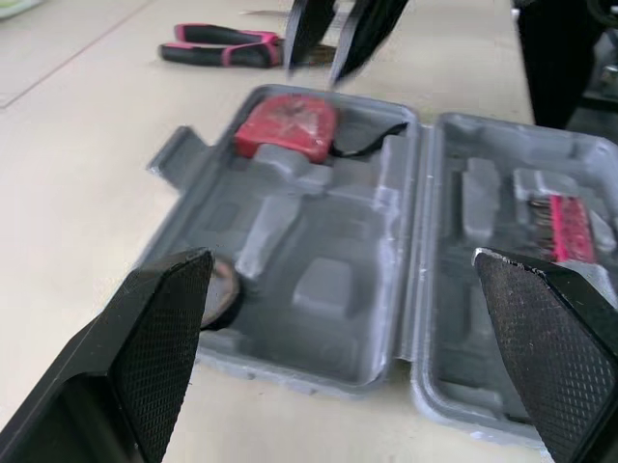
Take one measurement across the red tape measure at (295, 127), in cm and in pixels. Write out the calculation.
Real size: about 6.0 cm
Edges: (243, 123), (334, 130)
Apparent size = sqrt((334 - 243)^2 + (130 - 123)^2) = 91 px
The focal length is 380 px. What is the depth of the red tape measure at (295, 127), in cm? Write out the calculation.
Distance = focal length * real size / apparent size = 380 * 6.0 / 91 = 25.1 cm
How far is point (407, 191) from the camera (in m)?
0.211
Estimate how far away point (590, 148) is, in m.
0.241
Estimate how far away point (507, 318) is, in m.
0.084
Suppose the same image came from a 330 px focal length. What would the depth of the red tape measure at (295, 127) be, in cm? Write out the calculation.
Distance = focal length * real size / apparent size = 330 * 6.0 / 91 = 21.8 cm
